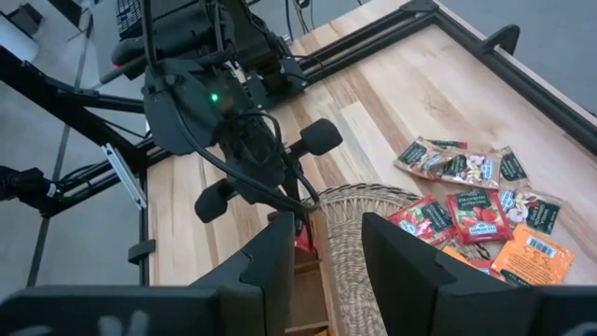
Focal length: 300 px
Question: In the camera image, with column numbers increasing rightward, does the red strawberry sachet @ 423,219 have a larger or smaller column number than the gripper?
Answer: Larger

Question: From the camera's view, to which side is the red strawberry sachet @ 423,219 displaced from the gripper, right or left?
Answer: Right

